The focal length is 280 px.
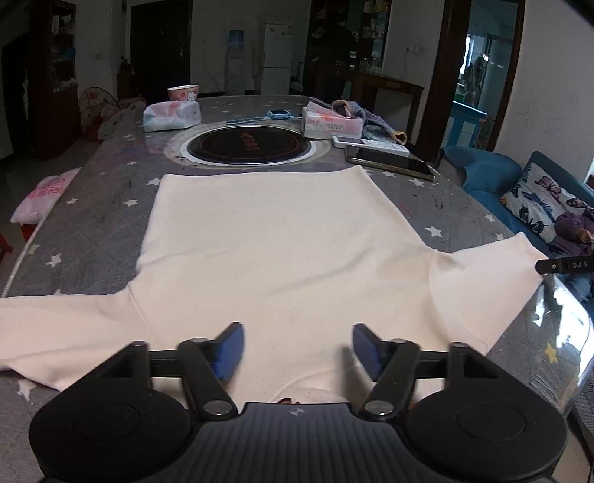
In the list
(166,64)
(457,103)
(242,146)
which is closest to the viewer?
(242,146)

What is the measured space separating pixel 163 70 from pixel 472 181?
4548 mm

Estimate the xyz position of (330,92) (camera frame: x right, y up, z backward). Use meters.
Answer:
(0.377, 1.969, -2.773)

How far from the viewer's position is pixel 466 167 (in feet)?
3.577

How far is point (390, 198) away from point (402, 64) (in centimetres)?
282.0

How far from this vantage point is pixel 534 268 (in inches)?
9.99

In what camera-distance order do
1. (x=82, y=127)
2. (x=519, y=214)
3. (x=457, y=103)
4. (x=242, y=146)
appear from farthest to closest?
(x=82, y=127), (x=457, y=103), (x=519, y=214), (x=242, y=146)

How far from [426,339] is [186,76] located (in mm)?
4916

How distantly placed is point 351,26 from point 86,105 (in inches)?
151.01

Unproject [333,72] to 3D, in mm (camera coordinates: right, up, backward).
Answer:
(327, 1767, -2129)

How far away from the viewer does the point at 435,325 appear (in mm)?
188

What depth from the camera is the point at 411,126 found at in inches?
92.67

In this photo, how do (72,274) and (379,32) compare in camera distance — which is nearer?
(72,274)

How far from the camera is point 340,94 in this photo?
2.873m

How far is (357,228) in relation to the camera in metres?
0.282

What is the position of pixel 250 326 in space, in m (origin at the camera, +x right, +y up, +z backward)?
(-0.033, -0.045, -0.183)

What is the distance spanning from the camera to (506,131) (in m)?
1.411

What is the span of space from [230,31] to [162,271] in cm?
491.9

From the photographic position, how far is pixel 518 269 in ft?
0.822

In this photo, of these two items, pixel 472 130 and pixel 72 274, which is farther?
pixel 472 130

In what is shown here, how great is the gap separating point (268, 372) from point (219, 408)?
0.107 metres

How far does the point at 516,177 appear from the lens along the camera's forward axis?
48.78 inches
